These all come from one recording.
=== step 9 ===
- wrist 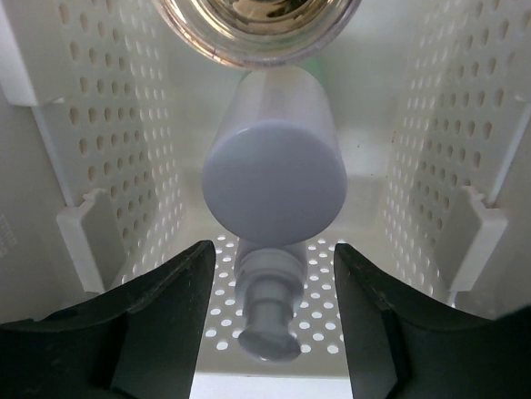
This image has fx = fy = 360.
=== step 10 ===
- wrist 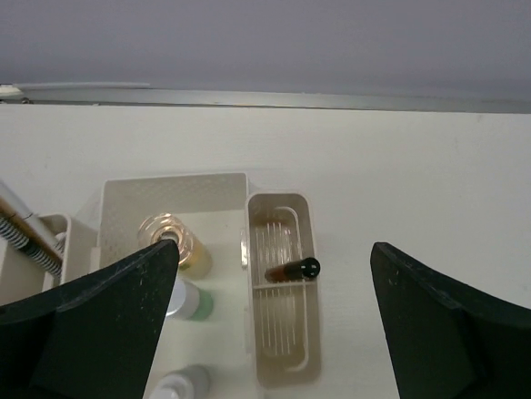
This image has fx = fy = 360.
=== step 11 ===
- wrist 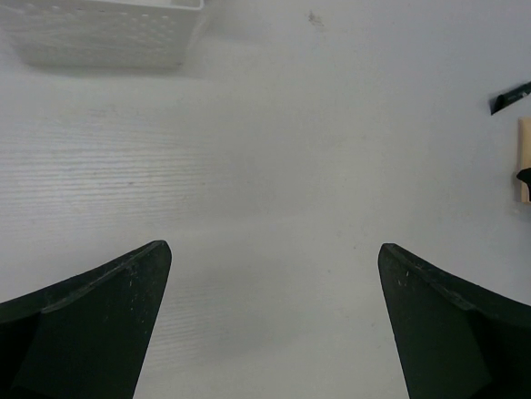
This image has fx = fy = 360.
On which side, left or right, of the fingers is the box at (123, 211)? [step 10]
left
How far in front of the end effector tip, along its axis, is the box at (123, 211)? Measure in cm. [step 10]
11.2 centimetres
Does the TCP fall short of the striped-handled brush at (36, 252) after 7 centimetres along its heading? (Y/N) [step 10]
N
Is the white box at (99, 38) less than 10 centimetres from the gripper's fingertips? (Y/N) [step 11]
N
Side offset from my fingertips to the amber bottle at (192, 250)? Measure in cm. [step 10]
7.2 centimetres to the left
